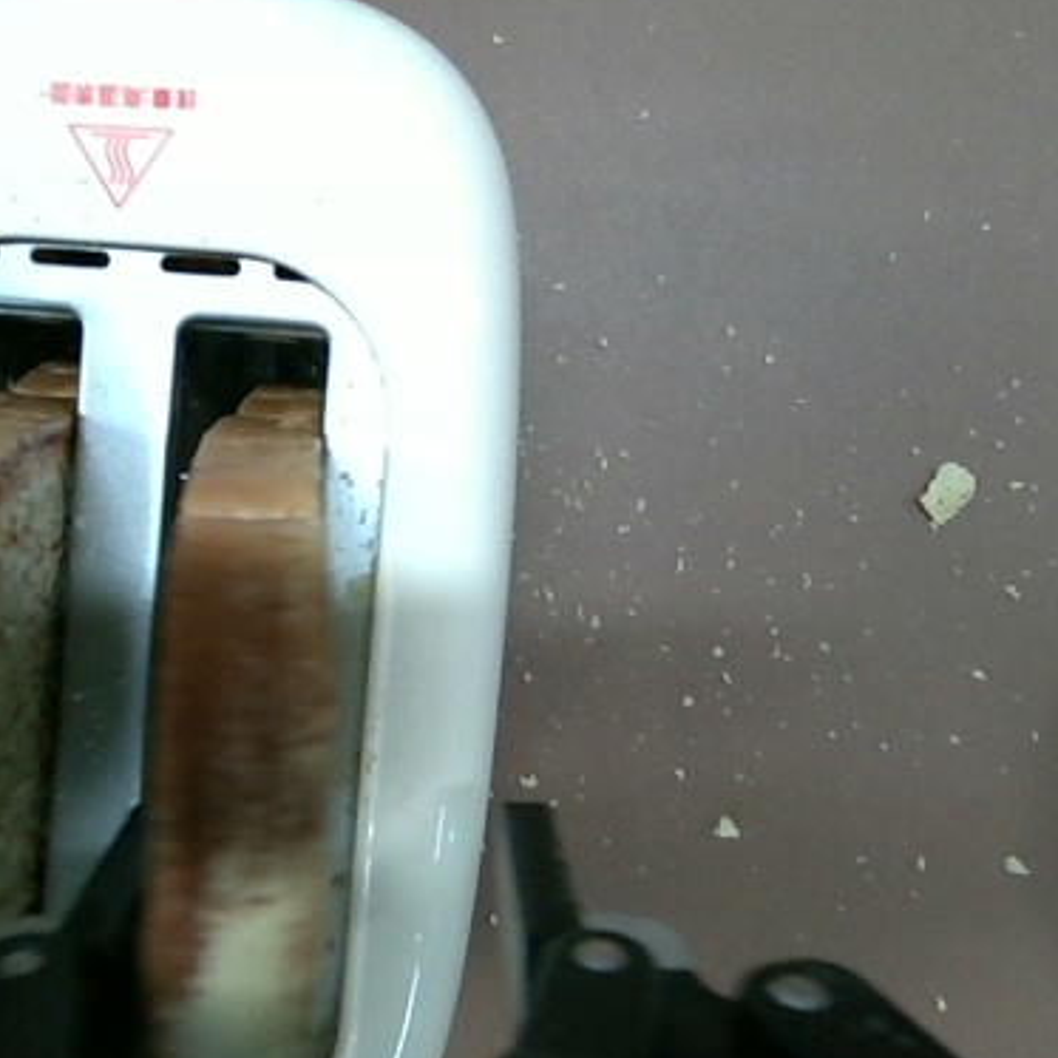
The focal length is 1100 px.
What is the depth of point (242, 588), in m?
0.12
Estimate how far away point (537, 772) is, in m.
0.34
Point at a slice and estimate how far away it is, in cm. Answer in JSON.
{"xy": [242, 687], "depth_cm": 11.8}
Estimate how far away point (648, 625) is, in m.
0.34
